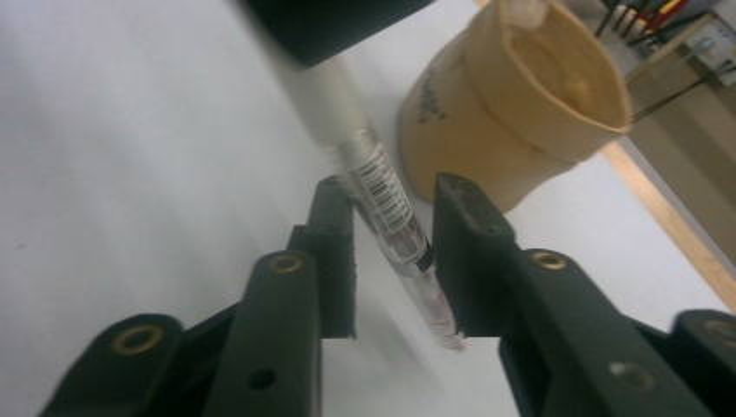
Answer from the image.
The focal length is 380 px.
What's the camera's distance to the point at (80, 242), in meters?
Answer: 0.111 m
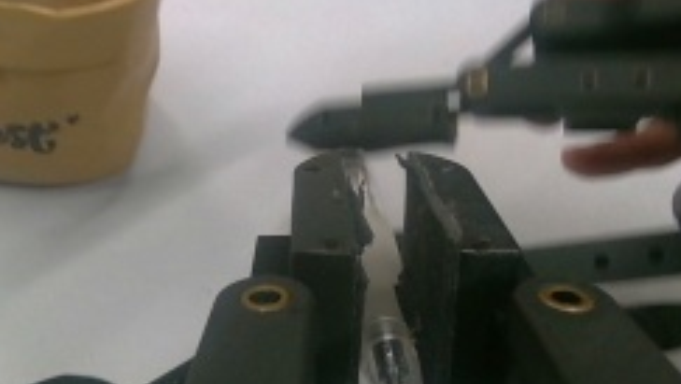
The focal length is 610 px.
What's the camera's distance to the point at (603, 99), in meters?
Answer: 0.139 m
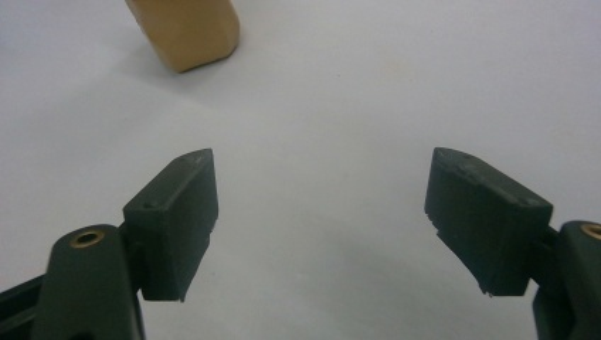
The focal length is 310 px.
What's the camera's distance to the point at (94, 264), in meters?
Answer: 0.059 m
